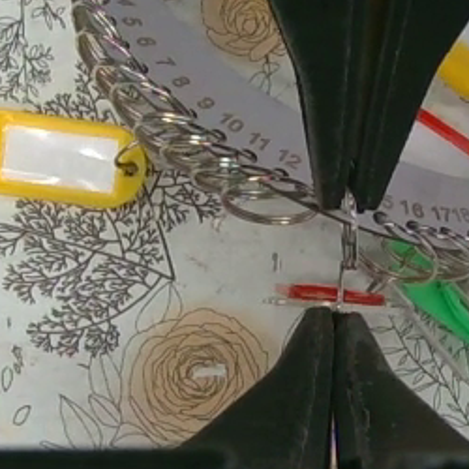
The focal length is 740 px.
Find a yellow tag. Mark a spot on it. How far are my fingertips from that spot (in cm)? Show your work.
Where the fingertips would meet: at (335, 331), depth ≈ 14.9 cm
Yellow tag: at (14, 154), depth ≈ 18.6 cm
Ahead = object depth − fingertip depth = 18.6 − 14.9 = 3.7 cm
Right of the fingertips ≈ -8.2 cm
Down from the fingertips ≈ -4.0 cm
Distance = √(ahead² + right² + down²) = √(3.7² + (-8.2)² + (-4.0)²) = 9.8 cm
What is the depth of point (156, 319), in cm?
19.9
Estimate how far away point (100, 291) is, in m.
0.196
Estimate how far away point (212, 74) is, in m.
0.161
